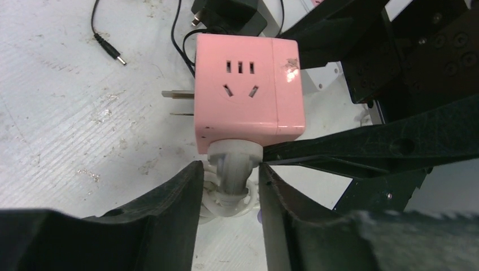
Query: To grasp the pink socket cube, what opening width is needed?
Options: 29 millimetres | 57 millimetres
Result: 57 millimetres
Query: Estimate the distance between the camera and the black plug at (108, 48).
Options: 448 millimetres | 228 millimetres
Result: 228 millimetres
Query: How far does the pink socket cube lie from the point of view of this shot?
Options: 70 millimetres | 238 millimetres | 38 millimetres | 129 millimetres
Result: 129 millimetres
